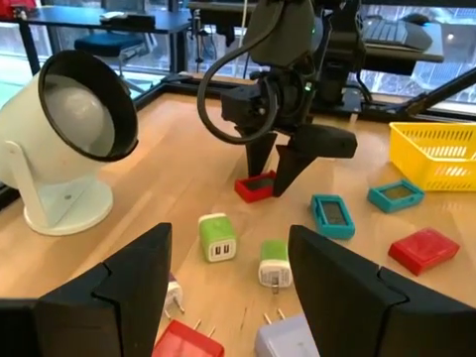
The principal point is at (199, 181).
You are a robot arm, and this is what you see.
Estimate the offset from the camera to the red charger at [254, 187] in millimetres, expressed along x forward, y right, z up.
Answer: [414, 71, -8]
